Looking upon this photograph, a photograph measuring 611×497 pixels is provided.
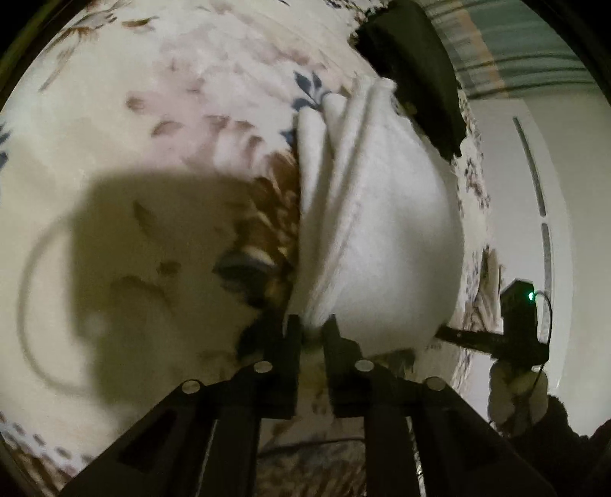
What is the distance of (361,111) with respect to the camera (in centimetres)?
14.0

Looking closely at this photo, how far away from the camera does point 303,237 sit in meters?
0.15

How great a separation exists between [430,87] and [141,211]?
0.39 m

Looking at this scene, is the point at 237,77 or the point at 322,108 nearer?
the point at 237,77

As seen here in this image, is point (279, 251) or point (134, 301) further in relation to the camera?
point (279, 251)

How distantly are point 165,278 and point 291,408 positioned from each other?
88 mm

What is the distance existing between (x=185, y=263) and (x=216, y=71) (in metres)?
0.13

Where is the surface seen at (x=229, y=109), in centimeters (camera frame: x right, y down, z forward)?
(-5.1, -9.8, 12.4)

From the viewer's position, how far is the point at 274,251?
0.484 feet

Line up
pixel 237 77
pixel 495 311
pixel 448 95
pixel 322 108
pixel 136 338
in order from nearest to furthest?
1. pixel 136 338
2. pixel 237 77
3. pixel 322 108
4. pixel 448 95
5. pixel 495 311

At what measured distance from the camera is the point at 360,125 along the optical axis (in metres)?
0.14

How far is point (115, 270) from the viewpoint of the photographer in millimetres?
87

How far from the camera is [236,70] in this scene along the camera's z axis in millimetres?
124

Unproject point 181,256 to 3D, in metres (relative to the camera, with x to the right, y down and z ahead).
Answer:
(-0.066, -0.001, 0.111)

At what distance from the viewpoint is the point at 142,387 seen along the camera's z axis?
0.09 metres

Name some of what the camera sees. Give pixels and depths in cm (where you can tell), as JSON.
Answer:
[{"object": "floral bedspread", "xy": [153, 115], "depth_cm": 9.2}, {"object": "white cloth", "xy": [382, 229]}]

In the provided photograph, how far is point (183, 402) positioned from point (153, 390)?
0.07 meters

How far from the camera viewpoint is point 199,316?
0.378 ft
